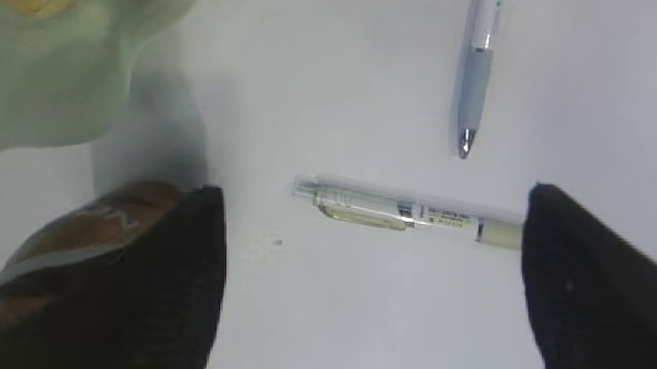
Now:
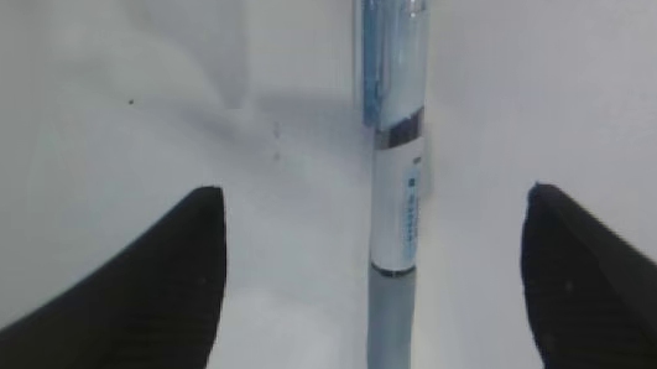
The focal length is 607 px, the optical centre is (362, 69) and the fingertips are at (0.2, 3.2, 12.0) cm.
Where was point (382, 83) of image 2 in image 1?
out of view
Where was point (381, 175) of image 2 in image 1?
out of view
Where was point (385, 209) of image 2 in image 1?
[483, 15]
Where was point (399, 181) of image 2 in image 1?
[492, 2]
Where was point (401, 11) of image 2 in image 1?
out of view
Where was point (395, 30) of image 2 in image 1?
out of view
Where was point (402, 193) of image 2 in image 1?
[492, 8]
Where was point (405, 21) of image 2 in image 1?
out of view
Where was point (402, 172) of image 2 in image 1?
out of view
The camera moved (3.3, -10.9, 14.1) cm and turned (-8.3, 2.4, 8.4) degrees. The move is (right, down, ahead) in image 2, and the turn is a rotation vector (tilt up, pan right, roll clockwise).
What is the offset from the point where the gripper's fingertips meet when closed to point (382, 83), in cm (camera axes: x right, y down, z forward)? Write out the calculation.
Match in image 1: out of view, so can't triangulate
Depth: about 14.3 cm
Right of the camera = (x - centre x) * depth / focal length = (382 - 362) * 14.3 / 607 = 0.5 cm
Down from the camera = (y - centre y) * depth / focal length = (83 - 69) * 14.3 / 607 = 0.3 cm
Offset = (right, down, depth) - fingertips = (0.5, 0.3, 14.3) - (0.2, 3.2, 12.0) = (0.3, -2.9, 2.3) cm
Between the fingers? no
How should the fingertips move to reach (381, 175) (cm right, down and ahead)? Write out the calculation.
Match in image 1: out of view, so can't triangulate
Depth: about 14.6 cm
Right of the camera = (x - centre x) * depth / focal length = (381 - 362) * 14.6 / 607 = 0.5 cm
Down from the camera = (y - centre y) * depth / focal length = (175 - 69) * 14.6 / 607 = 2.5 cm
Offset = (right, down, depth) - fingertips = (0.5, 2.5, 14.6) - (0.2, 3.2, 12.0) = (0.3, -0.7, 2.6) cm
Between the fingers? no
